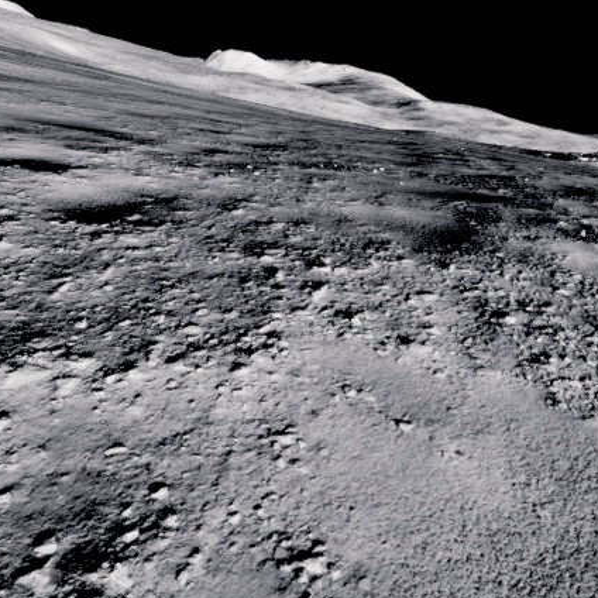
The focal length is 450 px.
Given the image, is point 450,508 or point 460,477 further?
point 460,477

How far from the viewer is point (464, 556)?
1.01m

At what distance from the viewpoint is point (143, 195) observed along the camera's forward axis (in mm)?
3181

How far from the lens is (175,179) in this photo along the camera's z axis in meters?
3.72

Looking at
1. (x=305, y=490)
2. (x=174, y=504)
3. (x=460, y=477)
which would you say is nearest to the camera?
(x=174, y=504)

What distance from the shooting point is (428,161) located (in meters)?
7.70

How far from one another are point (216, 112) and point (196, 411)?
1079 centimetres

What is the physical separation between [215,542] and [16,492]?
47 centimetres

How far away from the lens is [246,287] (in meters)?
2.06

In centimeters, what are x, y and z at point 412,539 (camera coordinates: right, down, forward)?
(26, 57, 103)

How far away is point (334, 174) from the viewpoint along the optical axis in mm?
5017

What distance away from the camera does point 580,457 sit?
4.61ft

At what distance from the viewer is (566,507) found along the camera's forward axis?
121 centimetres

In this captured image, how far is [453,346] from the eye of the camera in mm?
1875

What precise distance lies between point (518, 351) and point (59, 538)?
5.83 feet

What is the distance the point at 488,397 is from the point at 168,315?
3.94ft

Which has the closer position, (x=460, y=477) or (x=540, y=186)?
(x=460, y=477)

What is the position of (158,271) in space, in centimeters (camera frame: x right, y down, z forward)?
(-66, -12, 208)

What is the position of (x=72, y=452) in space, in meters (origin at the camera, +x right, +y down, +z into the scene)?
(-0.57, 0.39, 1.05)

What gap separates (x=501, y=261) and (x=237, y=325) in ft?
6.18

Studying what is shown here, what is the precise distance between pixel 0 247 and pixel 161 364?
3.93 ft

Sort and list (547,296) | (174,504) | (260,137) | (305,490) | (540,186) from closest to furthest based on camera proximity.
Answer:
(174,504)
(305,490)
(547,296)
(540,186)
(260,137)

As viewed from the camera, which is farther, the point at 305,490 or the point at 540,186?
the point at 540,186
